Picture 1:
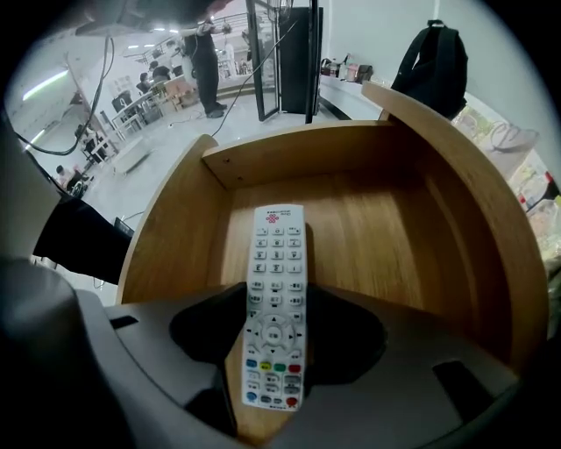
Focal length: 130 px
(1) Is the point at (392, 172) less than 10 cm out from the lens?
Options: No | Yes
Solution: No
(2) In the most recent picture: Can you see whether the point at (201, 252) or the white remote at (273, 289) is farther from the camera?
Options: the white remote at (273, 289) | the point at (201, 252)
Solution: the point at (201, 252)
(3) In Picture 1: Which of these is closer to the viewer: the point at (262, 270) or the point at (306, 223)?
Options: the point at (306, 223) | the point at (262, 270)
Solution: the point at (262, 270)
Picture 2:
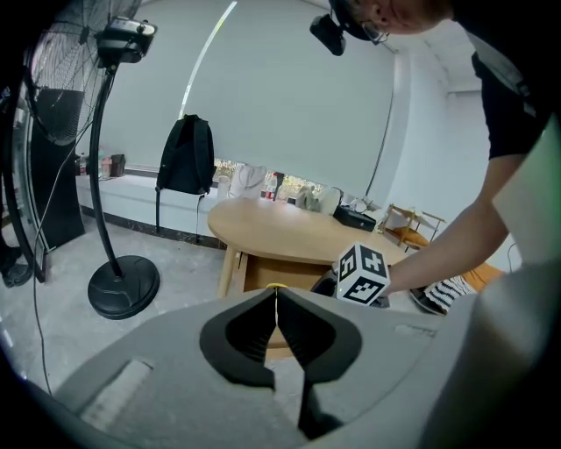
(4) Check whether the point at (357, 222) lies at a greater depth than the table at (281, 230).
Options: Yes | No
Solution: Yes
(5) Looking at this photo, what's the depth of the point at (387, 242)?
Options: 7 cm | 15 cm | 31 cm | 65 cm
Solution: 65 cm
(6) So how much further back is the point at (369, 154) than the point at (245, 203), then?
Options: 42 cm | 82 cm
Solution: 42 cm
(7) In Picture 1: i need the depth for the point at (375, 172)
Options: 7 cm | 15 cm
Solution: 15 cm
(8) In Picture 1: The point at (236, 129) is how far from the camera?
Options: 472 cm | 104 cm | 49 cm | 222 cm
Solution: 104 cm
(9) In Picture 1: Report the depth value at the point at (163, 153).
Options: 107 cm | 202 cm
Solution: 107 cm
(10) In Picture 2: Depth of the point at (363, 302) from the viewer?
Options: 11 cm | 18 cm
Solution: 18 cm
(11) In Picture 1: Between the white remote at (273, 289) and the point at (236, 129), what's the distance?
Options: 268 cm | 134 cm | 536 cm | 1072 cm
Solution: 134 cm
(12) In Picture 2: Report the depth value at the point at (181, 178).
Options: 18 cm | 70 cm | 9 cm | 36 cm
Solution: 70 cm
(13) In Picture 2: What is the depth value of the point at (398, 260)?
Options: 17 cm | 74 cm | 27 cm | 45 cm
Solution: 45 cm
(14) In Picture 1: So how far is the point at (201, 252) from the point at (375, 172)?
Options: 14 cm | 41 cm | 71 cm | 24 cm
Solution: 24 cm
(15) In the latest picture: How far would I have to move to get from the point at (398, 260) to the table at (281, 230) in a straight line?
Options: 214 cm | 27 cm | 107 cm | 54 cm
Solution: 54 cm
